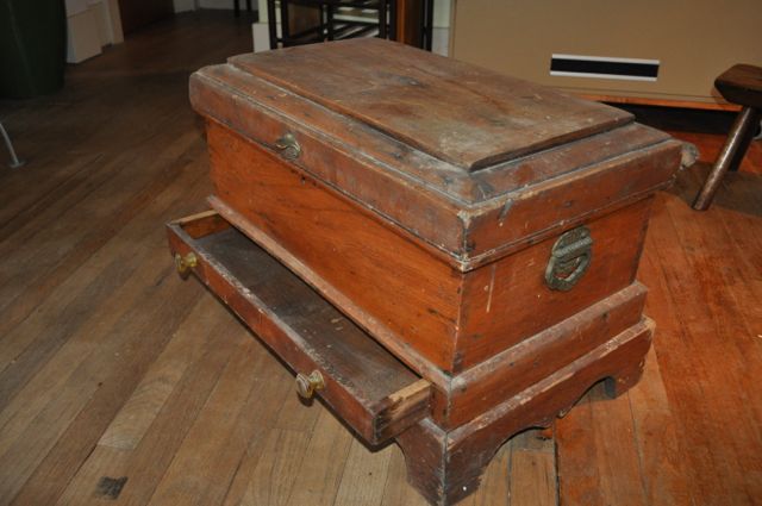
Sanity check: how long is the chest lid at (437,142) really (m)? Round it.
0.6 metres
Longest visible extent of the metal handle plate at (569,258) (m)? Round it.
0.1 metres
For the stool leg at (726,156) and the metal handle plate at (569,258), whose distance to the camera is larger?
The stool leg
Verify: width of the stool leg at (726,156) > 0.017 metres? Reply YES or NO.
YES
